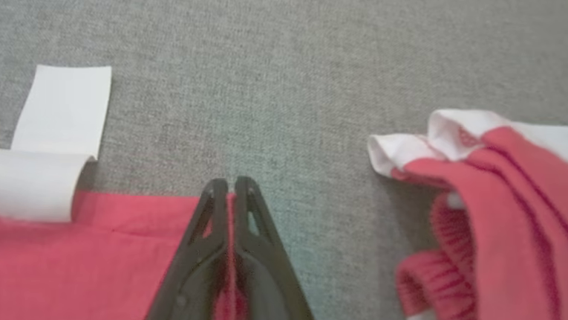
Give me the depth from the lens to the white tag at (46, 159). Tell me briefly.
Roughly 91 millimeters from the viewpoint.

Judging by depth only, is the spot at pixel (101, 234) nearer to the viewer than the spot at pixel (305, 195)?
Yep

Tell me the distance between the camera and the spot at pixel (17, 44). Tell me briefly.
Close to 112 millimeters.

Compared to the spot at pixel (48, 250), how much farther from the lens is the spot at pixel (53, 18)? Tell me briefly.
Roughly 34 millimeters farther from the camera.

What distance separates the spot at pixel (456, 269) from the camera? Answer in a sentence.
That's 97 millimeters.

